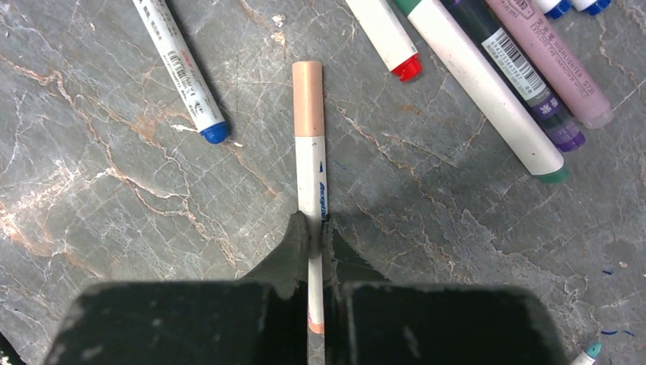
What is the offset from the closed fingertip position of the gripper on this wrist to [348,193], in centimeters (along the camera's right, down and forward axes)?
(1.4, -1.2, 0.1)

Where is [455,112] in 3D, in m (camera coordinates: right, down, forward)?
(0.058, -0.030, 0.141)

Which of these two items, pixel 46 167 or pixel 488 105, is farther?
pixel 46 167

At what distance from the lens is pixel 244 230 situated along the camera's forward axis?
158 mm

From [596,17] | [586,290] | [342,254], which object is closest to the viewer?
[342,254]

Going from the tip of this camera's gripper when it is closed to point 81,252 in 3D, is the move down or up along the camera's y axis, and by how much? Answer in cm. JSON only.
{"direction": "down", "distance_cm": 1.8}

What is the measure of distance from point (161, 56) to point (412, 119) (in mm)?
108

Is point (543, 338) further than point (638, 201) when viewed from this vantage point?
No

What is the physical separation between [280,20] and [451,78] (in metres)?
0.076

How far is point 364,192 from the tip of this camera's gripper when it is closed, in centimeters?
2.5

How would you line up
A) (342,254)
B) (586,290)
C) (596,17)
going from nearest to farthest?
(342,254) < (596,17) < (586,290)

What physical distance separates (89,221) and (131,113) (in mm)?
59

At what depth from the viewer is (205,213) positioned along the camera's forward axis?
15.7 centimetres

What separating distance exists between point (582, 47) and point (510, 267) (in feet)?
0.323

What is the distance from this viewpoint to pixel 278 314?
44mm

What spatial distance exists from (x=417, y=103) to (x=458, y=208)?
0.051m

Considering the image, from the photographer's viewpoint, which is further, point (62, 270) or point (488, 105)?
point (62, 270)

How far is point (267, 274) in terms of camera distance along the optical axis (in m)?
0.081

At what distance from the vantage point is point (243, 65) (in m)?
0.142

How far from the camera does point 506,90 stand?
0.130 meters

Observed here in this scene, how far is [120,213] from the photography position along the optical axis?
0.160m

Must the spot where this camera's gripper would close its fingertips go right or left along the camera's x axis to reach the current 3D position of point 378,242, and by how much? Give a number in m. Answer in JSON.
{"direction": "right", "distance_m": 0.029}

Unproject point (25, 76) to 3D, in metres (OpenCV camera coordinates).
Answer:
(-0.135, -0.049, 0.149)

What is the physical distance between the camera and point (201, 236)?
16.0cm

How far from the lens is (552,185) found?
144 mm

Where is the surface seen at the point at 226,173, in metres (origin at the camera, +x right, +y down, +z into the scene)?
(-0.044, -0.005, 0.152)

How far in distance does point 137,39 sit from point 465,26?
138 millimetres
